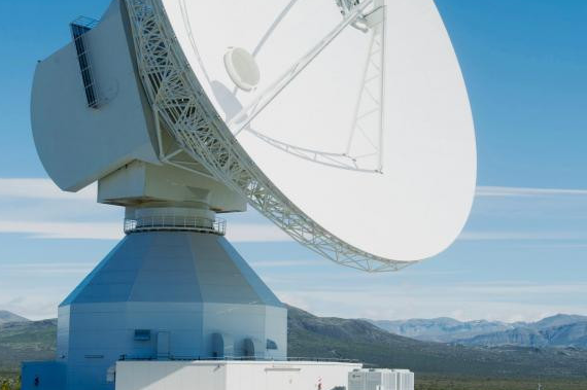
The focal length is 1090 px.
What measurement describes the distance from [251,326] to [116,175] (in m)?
7.25

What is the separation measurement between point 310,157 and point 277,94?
1996 millimetres

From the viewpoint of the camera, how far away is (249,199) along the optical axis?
2823 centimetres

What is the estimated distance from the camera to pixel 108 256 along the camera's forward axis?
3917 cm

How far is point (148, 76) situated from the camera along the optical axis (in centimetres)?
3007

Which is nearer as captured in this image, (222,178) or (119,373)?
(222,178)

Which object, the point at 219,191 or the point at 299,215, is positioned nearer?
the point at 299,215

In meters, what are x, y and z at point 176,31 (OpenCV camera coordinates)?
(-2.79, -3.91, 25.92)

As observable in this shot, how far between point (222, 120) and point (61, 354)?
15869 mm

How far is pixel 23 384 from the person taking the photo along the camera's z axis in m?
40.2

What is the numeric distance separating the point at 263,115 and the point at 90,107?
7627 mm

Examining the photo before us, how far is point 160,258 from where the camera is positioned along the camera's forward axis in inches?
1484

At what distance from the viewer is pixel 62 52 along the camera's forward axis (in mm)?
35812

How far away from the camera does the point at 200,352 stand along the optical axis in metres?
36.8

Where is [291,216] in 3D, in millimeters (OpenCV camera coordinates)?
(-35, 546, 27849)

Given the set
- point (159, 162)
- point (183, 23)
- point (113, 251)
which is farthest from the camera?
point (113, 251)

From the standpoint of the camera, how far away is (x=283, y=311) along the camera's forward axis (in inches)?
1585

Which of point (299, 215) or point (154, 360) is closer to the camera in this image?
point (299, 215)

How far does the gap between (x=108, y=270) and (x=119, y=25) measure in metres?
9.47

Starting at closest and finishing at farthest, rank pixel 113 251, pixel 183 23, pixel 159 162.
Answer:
pixel 183 23, pixel 159 162, pixel 113 251

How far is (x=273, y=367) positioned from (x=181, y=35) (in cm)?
1486

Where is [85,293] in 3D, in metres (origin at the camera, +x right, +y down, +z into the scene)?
(-7.13, 3.38, 38.00)

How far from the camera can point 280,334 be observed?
40.4 m
